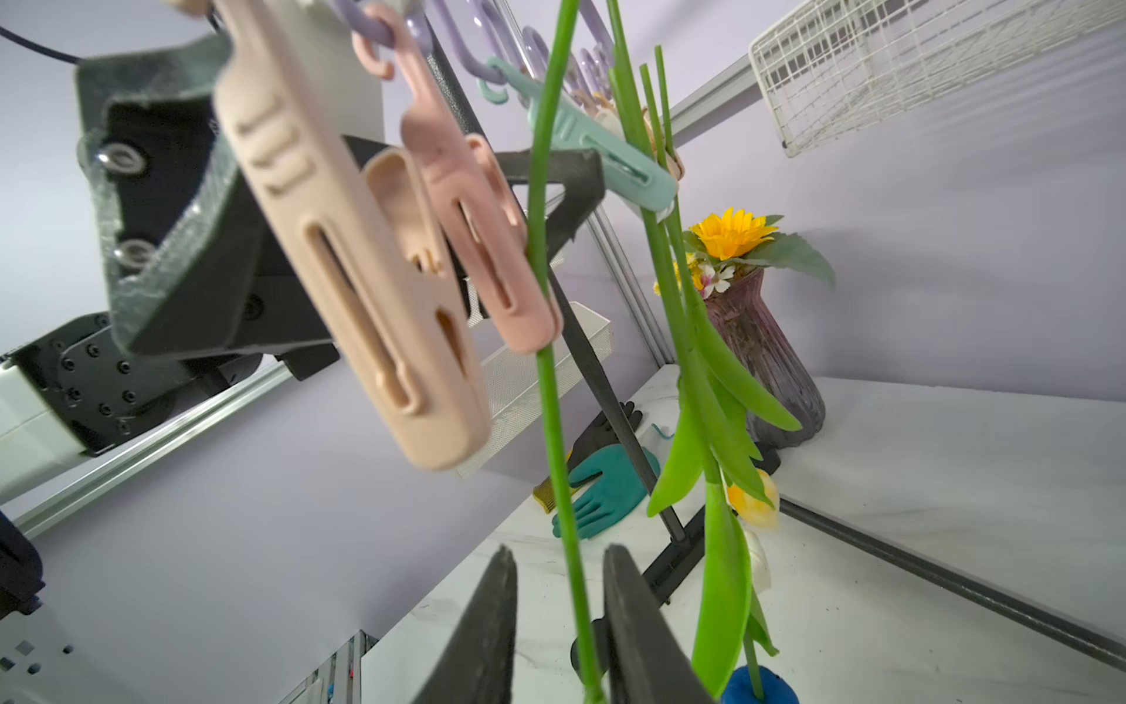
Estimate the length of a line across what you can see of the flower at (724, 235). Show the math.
True span ≈ 6.8 cm
Opposite edges: (704, 246), (761, 217)
Span in the image = √((761 − 704)² + (246 − 217)²) = 64 px
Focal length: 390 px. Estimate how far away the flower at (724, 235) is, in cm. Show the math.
Depth = focal length × true span / span in the image = 390 × 6.8 / 64 = 41.4 cm
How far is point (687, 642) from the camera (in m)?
0.365
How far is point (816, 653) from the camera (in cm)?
30.8
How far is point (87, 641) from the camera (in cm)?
50.3
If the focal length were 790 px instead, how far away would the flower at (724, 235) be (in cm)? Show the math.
Depth = focal length × true span / span in the image = 790 × 6.8 / 64 = 83.9 cm
